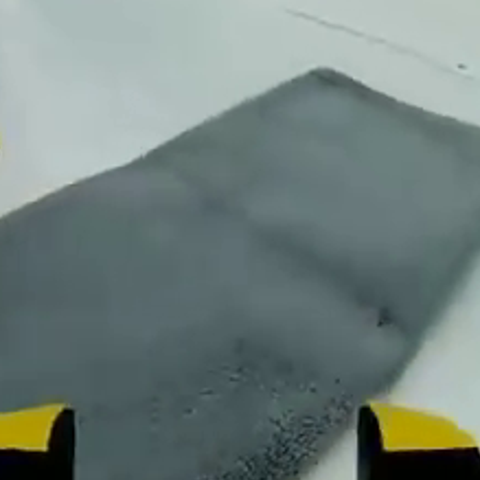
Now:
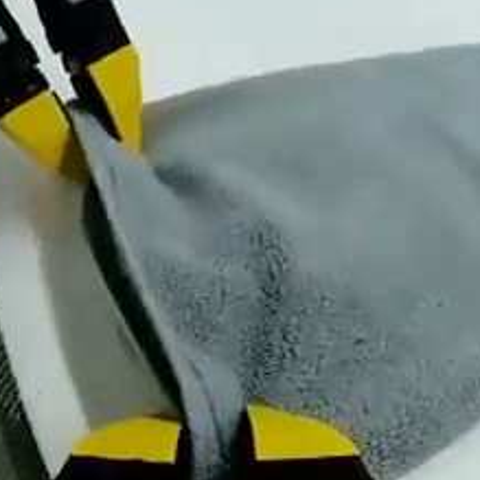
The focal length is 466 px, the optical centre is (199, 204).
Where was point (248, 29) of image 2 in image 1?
[18, 161]
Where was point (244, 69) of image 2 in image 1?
[7, 210]
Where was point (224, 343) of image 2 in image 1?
out of view
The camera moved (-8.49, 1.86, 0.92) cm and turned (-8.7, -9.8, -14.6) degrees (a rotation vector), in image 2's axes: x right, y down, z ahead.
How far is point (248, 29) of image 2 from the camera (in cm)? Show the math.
Match in image 1: (18, 161)
Lens distortion: too large to triangulate
Depth by eye ≈ 28.8 cm
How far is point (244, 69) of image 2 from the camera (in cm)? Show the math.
Match in image 1: (7, 210)
Lens distortion: too large to triangulate
Depth by eye ≈ 25.5 cm
